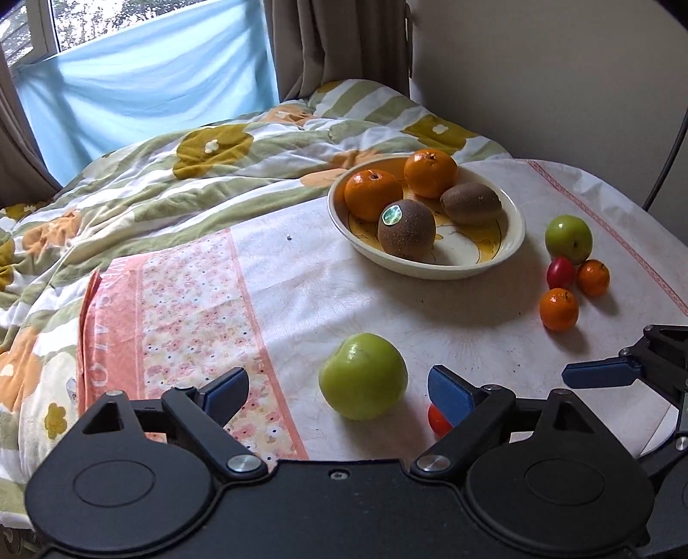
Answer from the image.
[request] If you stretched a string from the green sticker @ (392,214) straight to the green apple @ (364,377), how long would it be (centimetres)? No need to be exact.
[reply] 15 centimetres.
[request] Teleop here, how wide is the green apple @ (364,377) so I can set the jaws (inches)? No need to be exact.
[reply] 2 inches.
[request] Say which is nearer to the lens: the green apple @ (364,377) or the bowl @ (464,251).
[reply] The green apple.
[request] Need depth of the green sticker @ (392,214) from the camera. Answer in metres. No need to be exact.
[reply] 0.27 metres.
